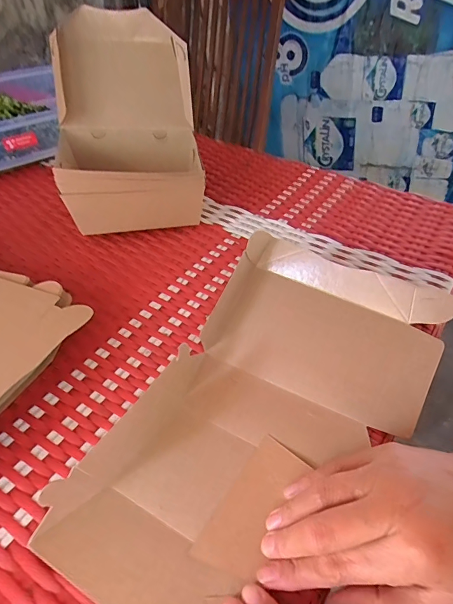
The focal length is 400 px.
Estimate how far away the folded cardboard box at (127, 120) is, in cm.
41.7
